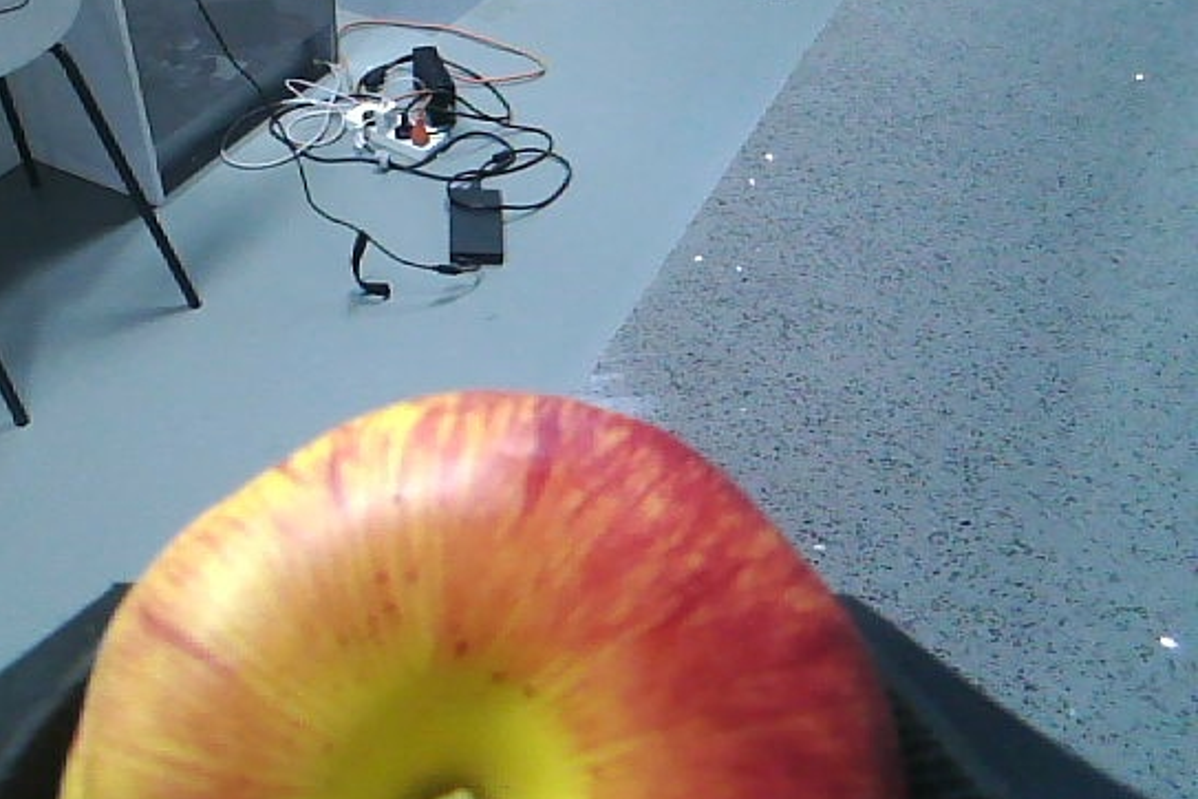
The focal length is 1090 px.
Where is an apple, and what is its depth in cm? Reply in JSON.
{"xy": [488, 685], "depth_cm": 8.4}
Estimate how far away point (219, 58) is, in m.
2.084
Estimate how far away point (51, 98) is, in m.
2.005
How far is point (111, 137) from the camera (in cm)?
170.8
